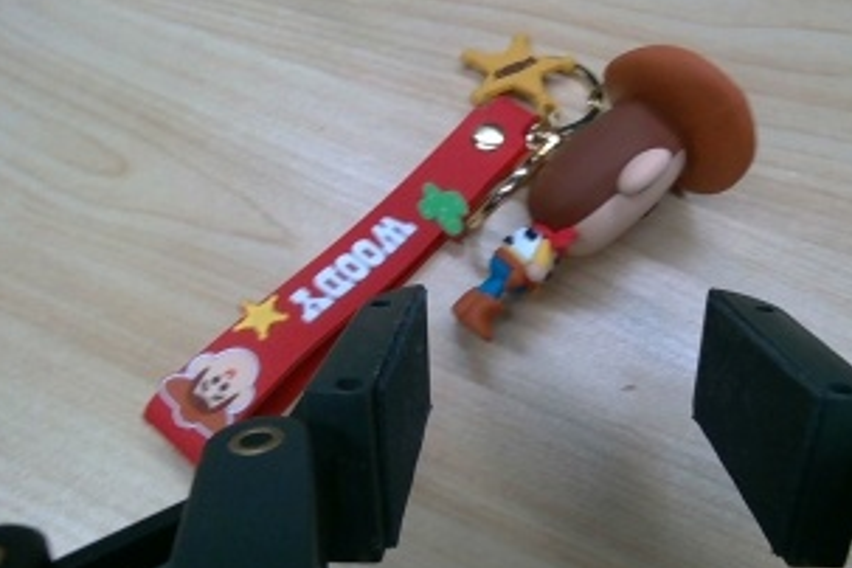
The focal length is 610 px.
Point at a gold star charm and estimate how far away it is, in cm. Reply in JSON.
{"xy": [515, 71], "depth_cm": 15.9}
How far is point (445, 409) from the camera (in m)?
0.129
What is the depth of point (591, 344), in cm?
13.5
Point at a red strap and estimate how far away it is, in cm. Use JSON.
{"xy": [248, 375], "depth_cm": 11.9}
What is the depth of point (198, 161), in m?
0.153
